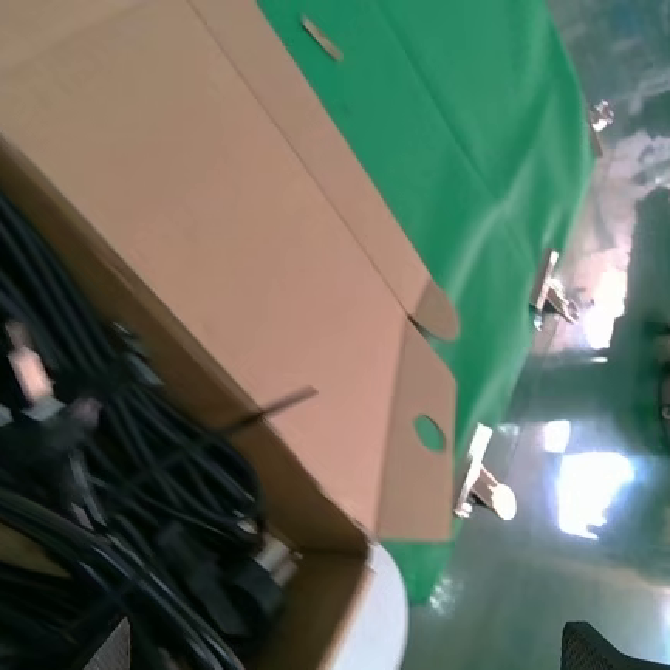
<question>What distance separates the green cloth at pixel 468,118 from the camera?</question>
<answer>493 mm</answer>
